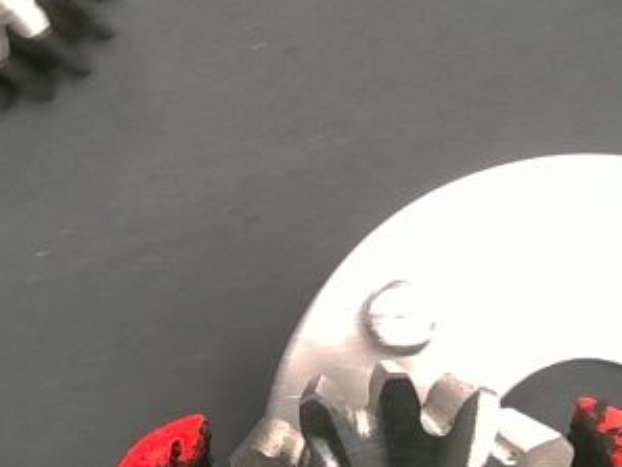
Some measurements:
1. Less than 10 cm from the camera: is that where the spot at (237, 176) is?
nope
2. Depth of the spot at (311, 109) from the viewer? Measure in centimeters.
18.2 cm
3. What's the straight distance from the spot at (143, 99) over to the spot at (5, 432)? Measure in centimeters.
8.2 cm
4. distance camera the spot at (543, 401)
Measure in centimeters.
17.9 cm
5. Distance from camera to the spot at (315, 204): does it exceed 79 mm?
yep
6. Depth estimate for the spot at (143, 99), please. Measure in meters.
0.184 m
